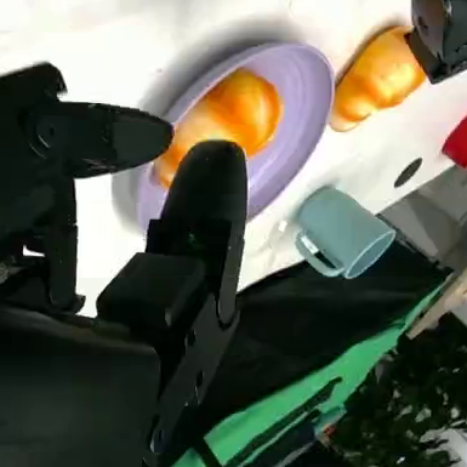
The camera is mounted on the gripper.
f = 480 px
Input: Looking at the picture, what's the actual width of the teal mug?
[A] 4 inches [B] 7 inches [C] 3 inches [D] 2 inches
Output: [A] 4 inches
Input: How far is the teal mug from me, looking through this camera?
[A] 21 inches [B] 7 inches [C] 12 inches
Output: [A] 21 inches
